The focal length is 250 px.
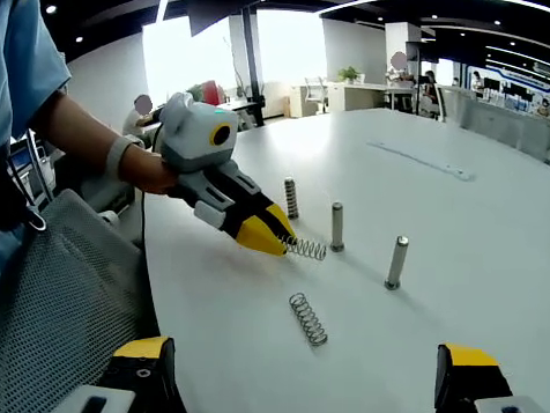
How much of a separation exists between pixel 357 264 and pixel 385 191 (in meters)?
0.18

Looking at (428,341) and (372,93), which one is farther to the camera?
(372,93)

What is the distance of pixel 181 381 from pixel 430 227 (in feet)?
1.12

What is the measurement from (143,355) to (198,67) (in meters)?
4.56

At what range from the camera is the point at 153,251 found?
0.32 metres

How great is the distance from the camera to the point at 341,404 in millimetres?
129

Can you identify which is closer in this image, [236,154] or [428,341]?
[428,341]

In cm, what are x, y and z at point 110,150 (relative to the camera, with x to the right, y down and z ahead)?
(-21.0, -7.4, 25.6)

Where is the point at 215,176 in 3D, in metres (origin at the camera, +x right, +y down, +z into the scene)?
(-0.069, -0.035, 0.276)

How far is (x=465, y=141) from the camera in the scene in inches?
24.89

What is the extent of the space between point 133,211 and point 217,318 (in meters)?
1.39

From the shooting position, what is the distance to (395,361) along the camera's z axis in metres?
0.15

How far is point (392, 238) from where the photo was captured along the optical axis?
27.9 centimetres

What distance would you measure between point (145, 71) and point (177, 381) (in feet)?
15.21

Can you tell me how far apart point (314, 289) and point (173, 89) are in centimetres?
448.6

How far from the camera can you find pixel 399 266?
0.20m

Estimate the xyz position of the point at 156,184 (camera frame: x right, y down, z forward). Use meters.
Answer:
(-0.137, -0.027, 0.260)

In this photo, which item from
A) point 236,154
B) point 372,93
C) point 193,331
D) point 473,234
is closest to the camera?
point 193,331

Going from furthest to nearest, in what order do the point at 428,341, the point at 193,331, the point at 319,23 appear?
the point at 319,23 > the point at 193,331 > the point at 428,341

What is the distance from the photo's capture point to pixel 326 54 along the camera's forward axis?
4.26m

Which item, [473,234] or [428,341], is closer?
[428,341]

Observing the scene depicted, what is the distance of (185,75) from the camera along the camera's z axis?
3669 mm

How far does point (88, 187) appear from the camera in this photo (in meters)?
1.07
